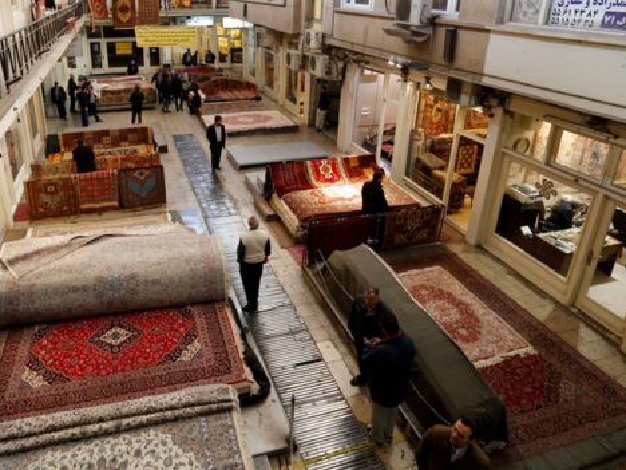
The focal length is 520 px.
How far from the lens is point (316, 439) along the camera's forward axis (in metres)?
5.75

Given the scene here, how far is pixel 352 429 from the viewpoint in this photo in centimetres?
592

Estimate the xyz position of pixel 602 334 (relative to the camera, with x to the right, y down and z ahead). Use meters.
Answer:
(4.29, 1.47, 7.84)

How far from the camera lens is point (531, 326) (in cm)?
788

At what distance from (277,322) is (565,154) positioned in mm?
5318

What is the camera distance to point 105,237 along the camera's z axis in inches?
298

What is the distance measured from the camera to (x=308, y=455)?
5.55m

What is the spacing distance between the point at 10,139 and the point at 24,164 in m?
1.44

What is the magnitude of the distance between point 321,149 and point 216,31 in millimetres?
17421

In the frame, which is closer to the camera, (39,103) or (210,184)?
(210,184)

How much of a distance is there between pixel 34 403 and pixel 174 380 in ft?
4.75

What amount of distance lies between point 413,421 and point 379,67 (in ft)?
31.8

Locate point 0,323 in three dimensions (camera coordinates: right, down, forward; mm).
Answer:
(-3894, 1101, 6383)

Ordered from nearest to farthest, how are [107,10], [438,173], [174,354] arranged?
[174,354] → [438,173] → [107,10]

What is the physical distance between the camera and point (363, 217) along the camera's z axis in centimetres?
922

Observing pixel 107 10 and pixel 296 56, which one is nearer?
pixel 296 56

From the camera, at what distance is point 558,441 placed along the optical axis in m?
5.88

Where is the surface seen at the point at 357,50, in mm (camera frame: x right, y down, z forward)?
(1091, -4515, 12779)

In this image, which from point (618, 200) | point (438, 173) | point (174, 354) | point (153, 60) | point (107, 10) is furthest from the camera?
point (153, 60)

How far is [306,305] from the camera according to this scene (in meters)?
8.16

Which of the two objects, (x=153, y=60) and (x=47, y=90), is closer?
(x=47, y=90)

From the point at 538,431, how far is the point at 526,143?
17.2 feet

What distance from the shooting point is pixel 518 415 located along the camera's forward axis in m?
6.16
